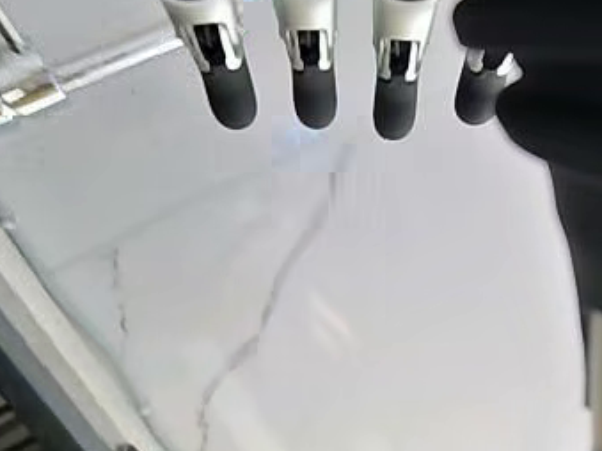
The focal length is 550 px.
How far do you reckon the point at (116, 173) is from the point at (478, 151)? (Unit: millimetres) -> 380 mm
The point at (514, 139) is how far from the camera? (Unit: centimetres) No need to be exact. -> 7 cm
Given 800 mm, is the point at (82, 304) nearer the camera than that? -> yes
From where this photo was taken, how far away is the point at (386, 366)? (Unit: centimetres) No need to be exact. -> 65 cm
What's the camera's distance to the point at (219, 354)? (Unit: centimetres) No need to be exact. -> 59 cm
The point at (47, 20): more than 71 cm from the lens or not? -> no
